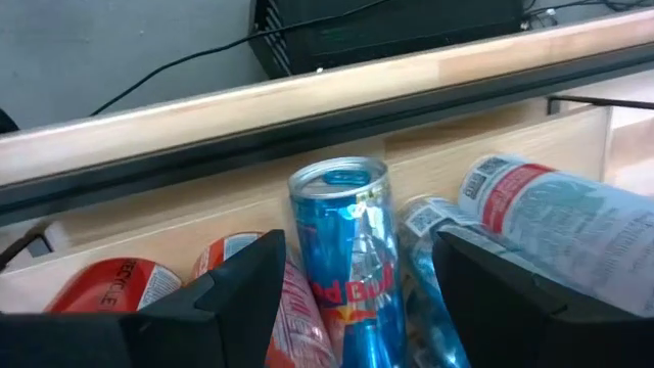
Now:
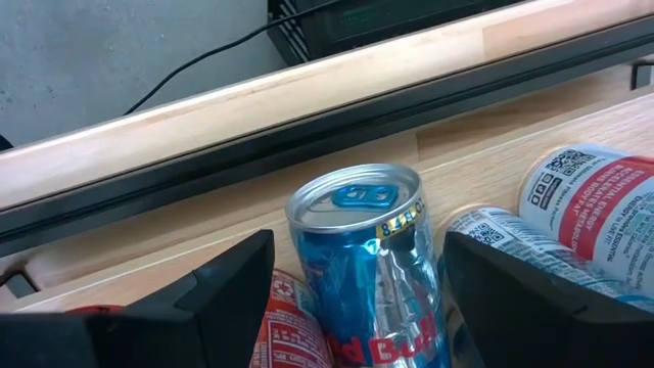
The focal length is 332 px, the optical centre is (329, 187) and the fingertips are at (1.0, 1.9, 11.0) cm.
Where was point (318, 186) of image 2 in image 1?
[312, 170]
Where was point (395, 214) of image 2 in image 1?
[369, 188]
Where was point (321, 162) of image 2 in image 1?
[309, 155]
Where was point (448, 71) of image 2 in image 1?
[412, 91]
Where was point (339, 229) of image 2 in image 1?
[330, 196]
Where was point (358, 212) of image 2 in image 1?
[343, 187]
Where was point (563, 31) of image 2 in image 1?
[498, 68]
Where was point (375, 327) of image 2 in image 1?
[351, 272]
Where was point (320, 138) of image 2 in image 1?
[310, 136]
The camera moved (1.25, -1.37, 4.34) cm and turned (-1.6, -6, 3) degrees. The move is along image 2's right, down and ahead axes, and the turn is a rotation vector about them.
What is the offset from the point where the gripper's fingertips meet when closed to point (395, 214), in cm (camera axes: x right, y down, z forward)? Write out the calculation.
Match in image 1: (369, 188)
Lens distortion: small
With the camera's turn undone = (369, 188) rotated by (1.6, 6, -3) degrees = (405, 176)
Disparity in y = 176 - 214 = -38 px
Pixels from centre = 176 - 187 = -11 px
Depth = (focal length * move down - pixels from centre * move ahead) / disparity = (332 * (-1.37) - (-11) * 4.34) / (-38) = (-454.84 - (-47.74)) / (-38) = -407.1 / (-38) = 10.7 cm
Right of the camera = (x - centre x) * depth / focal length = (395 - 329) * 10.7 / 332 = 2.1 cm
Down from the camera = (y - centre y) * depth / focal length = (214 - 187) * 10.7 / 332 = 0.9 cm
From the fingertips = (right, down, depth) - fingertips = (2.1, 0.9, 10.7) - (1.0, 1.9, 11.0) = (1.1, -1.0, -0.3) cm
Would the fingertips close on that exact spot? maybe
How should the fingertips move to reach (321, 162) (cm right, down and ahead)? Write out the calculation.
Match in image 1: (309, 155)
Lens distortion: small
With the camera's turn undone = (309, 155) rotated by (1.6, 6, -3) degrees = (342, 146)
Disparity in x = 342 - 321 = 21 px
Pixels from centre = 342 - 329 = 13 px
Depth = (focal length * move right - pixels from centre * move ahead) / disparity = (332 * 1.25 - 13 * 4.34) / 21 = (415 - 56.42) / 21 = 358.58 / 21 = 17.1 cm
Right of the camera = (x - centre x) * depth / focal length = (321 - 329) * 17.1 / 332 = -0.4 cm
Down from the camera = (y - centre y) * depth / focal length = (162 - 187) * 17.1 / 332 = -1.3 cm
From the fingertips = (right, down, depth) - fingertips = (-0.4, -1.3, 17.1) - (1.0, 1.9, 11.0) = (-1.4, -3.2, 6.1) cm
Would the fingertips close on that exact spot? no
